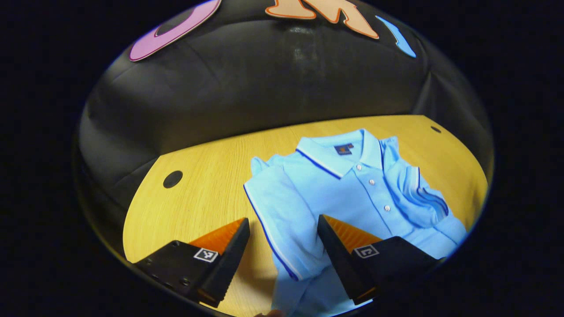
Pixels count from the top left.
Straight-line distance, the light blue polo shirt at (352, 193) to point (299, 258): 11.7 centimetres.
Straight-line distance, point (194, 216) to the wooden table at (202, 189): 5.5 centimetres.
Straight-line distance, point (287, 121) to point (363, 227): 28.6 centimetres.
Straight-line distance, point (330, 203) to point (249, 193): 10.6 centimetres.
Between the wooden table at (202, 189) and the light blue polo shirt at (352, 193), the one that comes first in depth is the light blue polo shirt.
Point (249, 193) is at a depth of 17.7 centimetres.
